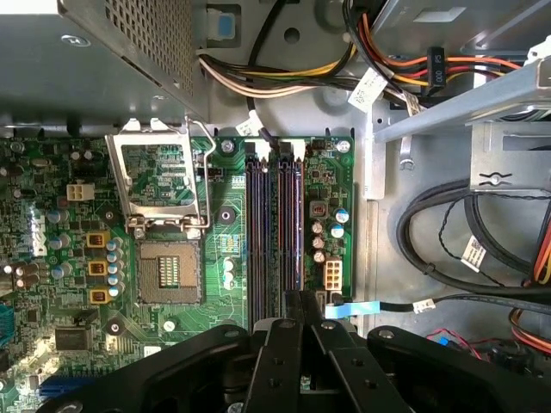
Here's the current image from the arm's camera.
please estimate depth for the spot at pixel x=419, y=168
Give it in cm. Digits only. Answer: 22.8
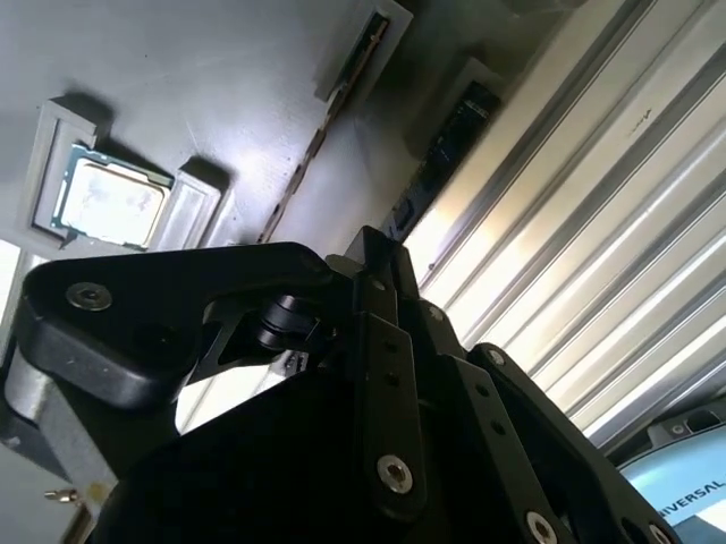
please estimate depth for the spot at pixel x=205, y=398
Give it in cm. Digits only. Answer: 24.2
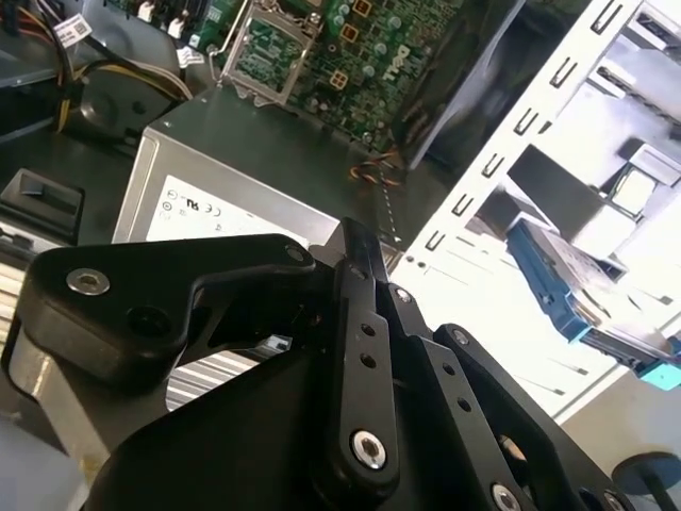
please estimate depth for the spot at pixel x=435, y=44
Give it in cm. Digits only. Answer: 30.4
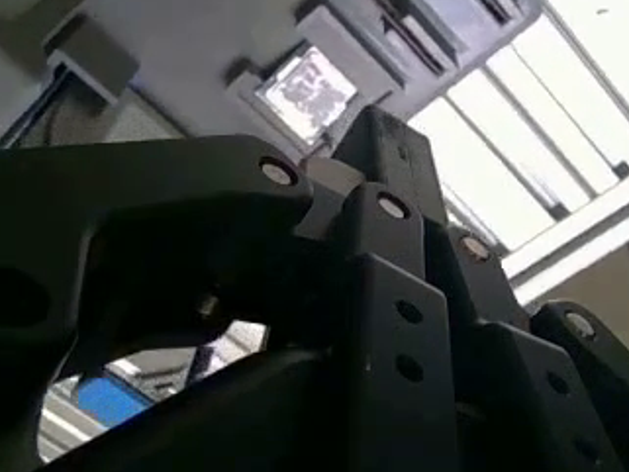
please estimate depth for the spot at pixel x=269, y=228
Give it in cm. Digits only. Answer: 10.8
